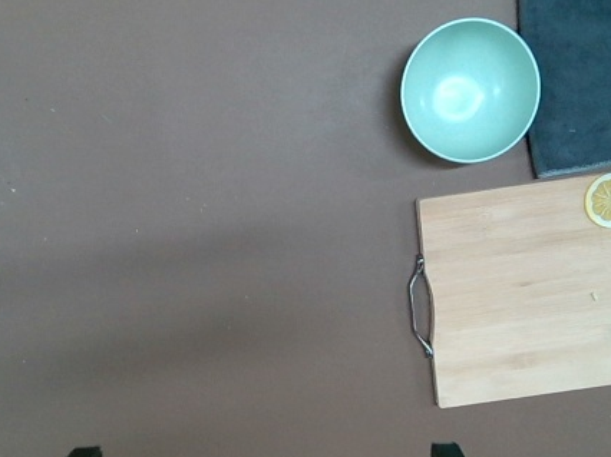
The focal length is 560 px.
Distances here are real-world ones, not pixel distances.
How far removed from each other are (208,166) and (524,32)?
35.0 cm

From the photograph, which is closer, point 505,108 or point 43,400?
point 505,108

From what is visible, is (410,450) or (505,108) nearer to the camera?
(505,108)

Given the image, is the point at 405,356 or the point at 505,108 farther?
the point at 405,356

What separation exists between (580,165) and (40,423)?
654mm

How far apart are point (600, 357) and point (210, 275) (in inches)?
17.24

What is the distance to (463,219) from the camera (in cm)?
58.2

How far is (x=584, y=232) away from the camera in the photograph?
58.6 cm

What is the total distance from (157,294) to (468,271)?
0.34 m

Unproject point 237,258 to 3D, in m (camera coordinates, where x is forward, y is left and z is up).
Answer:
(0.594, 0.073, -0.033)

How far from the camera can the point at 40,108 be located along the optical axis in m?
0.57

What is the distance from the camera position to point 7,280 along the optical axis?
23.33 inches

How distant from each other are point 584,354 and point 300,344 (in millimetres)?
313

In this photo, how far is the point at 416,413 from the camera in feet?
2.02

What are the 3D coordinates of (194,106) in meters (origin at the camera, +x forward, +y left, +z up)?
(0.575, 0.114, 0.125)

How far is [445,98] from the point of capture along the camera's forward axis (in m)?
0.57

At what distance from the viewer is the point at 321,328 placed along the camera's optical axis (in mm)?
605

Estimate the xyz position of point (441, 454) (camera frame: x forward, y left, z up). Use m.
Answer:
(0.139, -0.035, -0.058)

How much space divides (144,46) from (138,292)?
0.840 feet

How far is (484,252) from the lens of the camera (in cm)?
58.7

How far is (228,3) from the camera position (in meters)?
0.56
